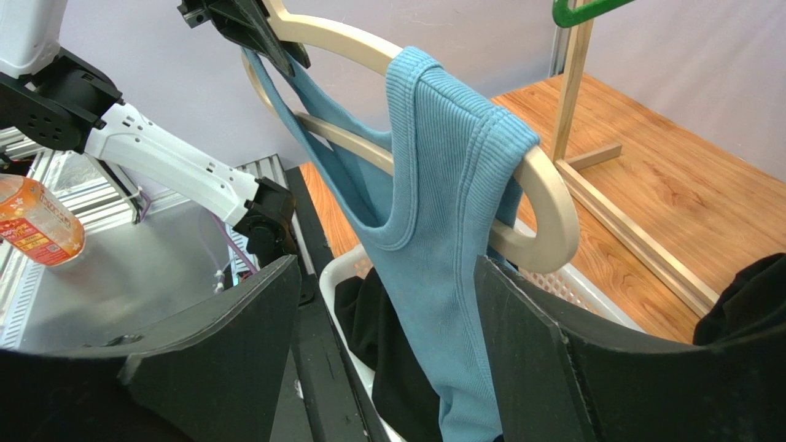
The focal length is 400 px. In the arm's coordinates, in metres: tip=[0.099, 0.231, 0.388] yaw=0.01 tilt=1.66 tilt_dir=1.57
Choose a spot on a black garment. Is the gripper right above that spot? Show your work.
Black garment: at (405, 398)
Spot straight below the gripper: below the image
Gap right in the image ≈ -0.018 m
Gap up in the image ≈ 0.045 m
Image right, in the arm's axes = (cos(yaw), sin(yaw)) = (cos(0.01), sin(0.01)) = (1.000, 0.010)
Image up, in the arm's axes = (-sin(yaw), cos(yaw)) = (-0.010, 1.000)
Move = gap right · image right + gap up · image up = -0.018 · (1.000, 0.010) + 0.045 · (-0.010, 1.000) = (-0.018, 0.045) m
Goal = tip + move = (0.099, 0.231) + (-0.018, 0.045) = (0.081, 0.276) m
Length of the move = √((-0.018)² + 0.045²) = 0.048 m
Lined up (within 0.02 m)? 0.048 ≥ 0.02, so no
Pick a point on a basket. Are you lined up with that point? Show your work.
Basket: at (563, 283)
Spot straight below the gripper: below the image
Gap right in the image ≈ 0.168 m
Gap up in the image ≈ 0.179 m
Image right, in the arm's axes = (cos(yaw), sin(yaw)) = (cos(0.01), sin(0.01)) = (1.000, 0.010)
Image up, in the arm's axes = (-sin(yaw), cos(yaw)) = (-0.010, 1.000)
Move = gap right · image right + gap up · image up = 0.168 · (1.000, 0.010) + 0.179 · (-0.010, 1.000) = (0.166, 0.181) m
Goal = tip + move = (0.099, 0.231) + (0.166, 0.181) = (0.265, 0.412) m
Length of the move = √(0.166² + 0.181²) = 0.246 m
Lined up (within 0.02 m)? 0.246 ≥ 0.02, so no
